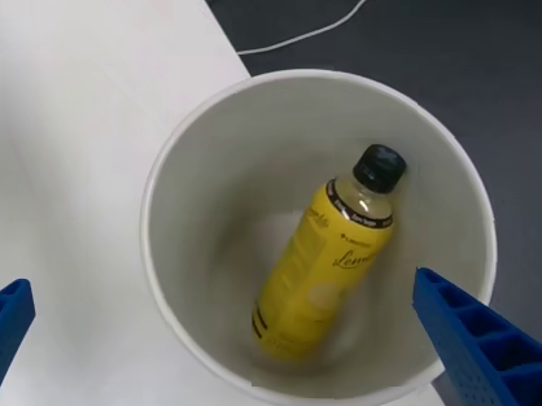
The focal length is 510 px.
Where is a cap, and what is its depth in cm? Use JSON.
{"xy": [379, 167], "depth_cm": 35.1}
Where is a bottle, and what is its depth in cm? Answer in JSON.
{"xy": [341, 231], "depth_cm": 35.7}
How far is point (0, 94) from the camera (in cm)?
63.2
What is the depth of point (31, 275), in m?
0.526
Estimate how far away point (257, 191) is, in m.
0.474
